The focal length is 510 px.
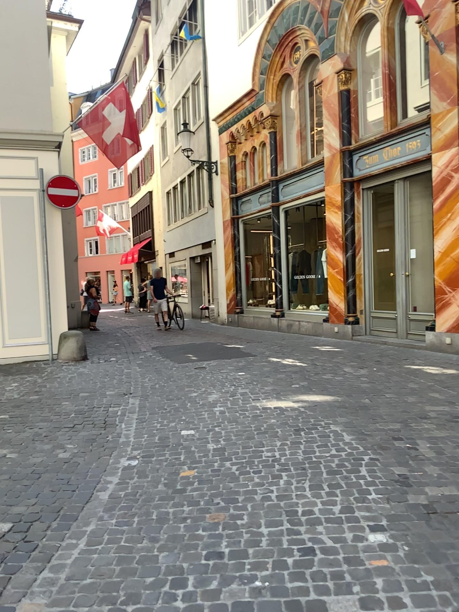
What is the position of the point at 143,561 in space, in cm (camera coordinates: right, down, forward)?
(-41, 122, 240)

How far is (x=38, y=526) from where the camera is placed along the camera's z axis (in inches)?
111

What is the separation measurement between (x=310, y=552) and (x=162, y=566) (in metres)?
0.69

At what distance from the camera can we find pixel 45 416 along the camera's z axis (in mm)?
4926

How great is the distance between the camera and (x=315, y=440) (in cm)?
393

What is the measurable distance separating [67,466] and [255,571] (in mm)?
1906

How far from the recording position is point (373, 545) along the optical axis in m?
2.42

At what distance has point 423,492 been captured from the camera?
2.95m

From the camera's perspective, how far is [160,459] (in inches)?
146

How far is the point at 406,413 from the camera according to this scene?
4484mm

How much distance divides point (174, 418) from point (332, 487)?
1995 mm

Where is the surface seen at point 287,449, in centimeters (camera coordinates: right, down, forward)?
(42, 108, 377)

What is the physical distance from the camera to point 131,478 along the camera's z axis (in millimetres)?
3402

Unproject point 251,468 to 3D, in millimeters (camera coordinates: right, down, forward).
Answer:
(139, 1111, 3439)

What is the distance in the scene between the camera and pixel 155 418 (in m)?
4.73
